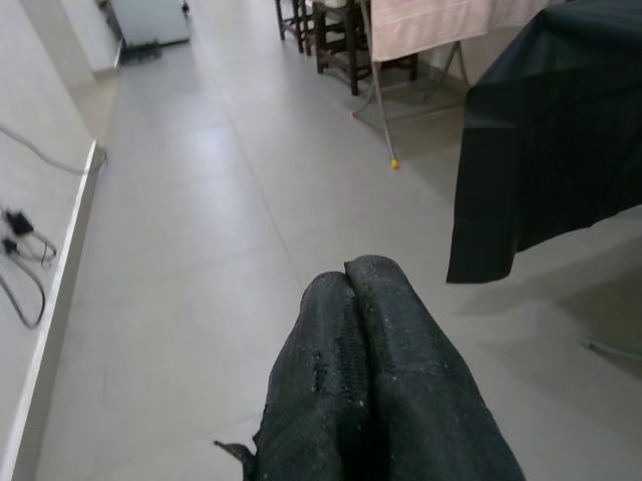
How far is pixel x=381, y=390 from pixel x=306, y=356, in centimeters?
Straight line: 1.3 centimeters.
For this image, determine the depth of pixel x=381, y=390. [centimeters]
Roughly 6.1 centimeters from the viewpoint.
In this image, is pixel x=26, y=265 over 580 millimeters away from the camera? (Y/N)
Y
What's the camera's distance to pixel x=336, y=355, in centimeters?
That's 6.4 centimeters.
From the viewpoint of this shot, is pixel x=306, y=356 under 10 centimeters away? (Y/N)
Y
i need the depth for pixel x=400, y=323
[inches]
About 2.7 inches.
